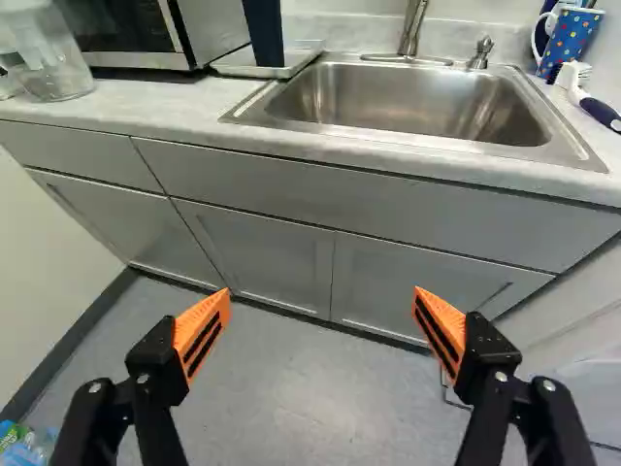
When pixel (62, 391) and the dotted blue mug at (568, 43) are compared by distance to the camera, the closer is the dotted blue mug at (568, 43).
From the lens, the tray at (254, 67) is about 55.3 centimeters away.
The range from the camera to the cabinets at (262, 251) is 67.5 centimeters.
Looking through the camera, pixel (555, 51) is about 50.9 centimeters away.
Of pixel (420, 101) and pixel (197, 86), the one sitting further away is pixel (420, 101).
